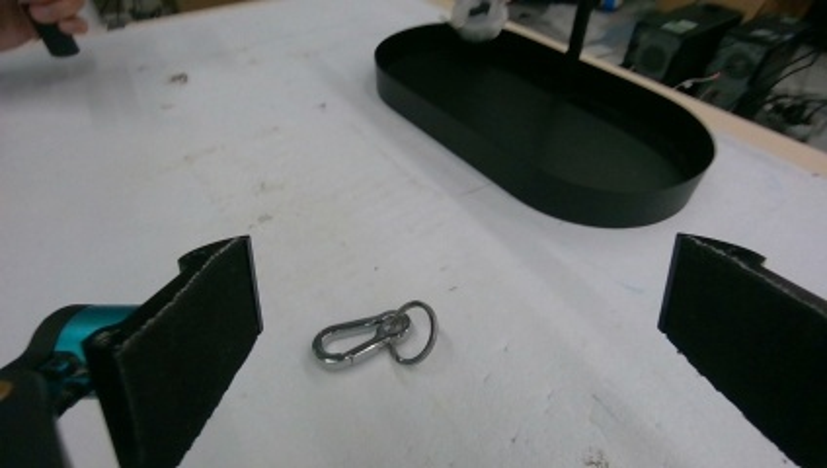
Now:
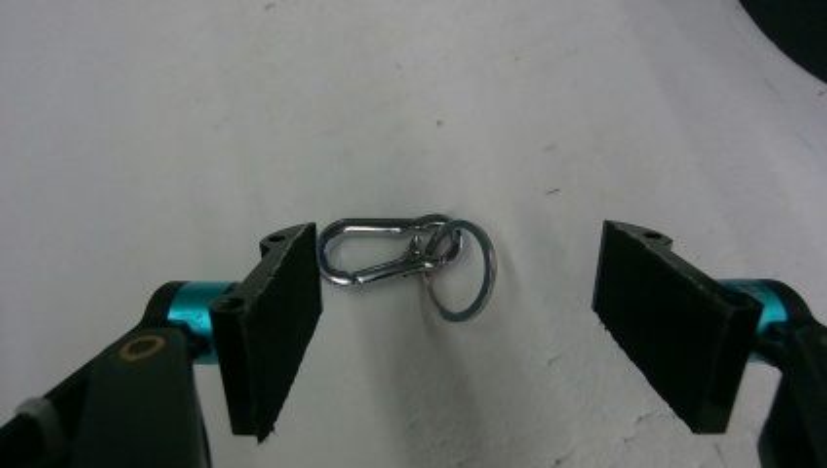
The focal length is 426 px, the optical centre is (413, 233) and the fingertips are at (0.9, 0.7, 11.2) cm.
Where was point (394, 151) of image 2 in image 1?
[352, 286]
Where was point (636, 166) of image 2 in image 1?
[493, 268]
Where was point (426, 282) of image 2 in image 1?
[391, 351]
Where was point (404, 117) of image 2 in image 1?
[353, 268]
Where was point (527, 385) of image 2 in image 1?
[476, 397]
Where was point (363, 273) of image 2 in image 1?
[351, 353]
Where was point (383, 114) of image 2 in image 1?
[339, 268]
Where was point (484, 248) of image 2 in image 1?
[428, 311]
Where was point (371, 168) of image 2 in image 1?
[339, 297]
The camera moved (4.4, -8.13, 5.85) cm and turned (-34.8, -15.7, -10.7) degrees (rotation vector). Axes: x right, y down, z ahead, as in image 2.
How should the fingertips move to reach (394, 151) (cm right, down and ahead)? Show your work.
In image 1: (352, 286)
Lens distortion: small
Corrected for the turn = (352, 286) rotated by (34.8, 15.7, 10.7) degrees = (490, 7)
Disparity in y = 7 - 151 = -144 px
Pixels from centre = 7 - 233 = -226 px
Depth = (focal length · move down - pixels from centre · move ahead) / disparity = (426 · (-8.13) - (-226) · 5.85) / (-144) = (-3463.38 - (-1322.1)) / (-144) = -2141.28 / (-144) = 14.9 cm
Right of the camera = (x - centre x) · depth / focal length = (394 - 413) · 14.9 / 426 = -0.7 cm
Down from the camera = (y - centre y) · depth / focal length = (151 - 233) · 14.9 / 426 = -2.9 cm
From the fingertips = (right, down, depth) - fingertips = (-0.7, -2.9, 14.9) - (0.9, 0.7, 11.2) = (-1.6, -3.6, 3.7) cm
Is that point where the fingertips would close? no
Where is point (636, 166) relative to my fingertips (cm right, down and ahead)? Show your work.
In image 1: (493, 268)
Lens distortion: small
Corrected for the turn = (493, 268) rotated by (34.8, 15.7, 10.7) degrees = (668, 8)
Disparity in y = 8 - 166 = -158 px
Pixels from centre = 8 - 233 = -225 px
Depth = (focal length · move down - pixels from centre · move ahead) / disparity = (426 · (-8.13) - (-225) · 5.85) / (-158) = (-3463.38 - (-1316.25)) / (-158) = -2147.13 / (-158) = 13.6 cm
Right of the camera = (x - centre x) · depth / focal length = (636 - 413) · 13.6 / 426 = 7.1 cm
Down from the camera = (y - centre y) · depth / focal length = (166 - 233) · 13.6 / 426 = -2.1 cm
From the fingertips = (right, down, depth) - fingertips = (7.1, -2.1, 13.6) - (0.9, 0.7, 11.2) = (6.2, -2.8, 2.4) cm
Is that point where the fingertips would close? no
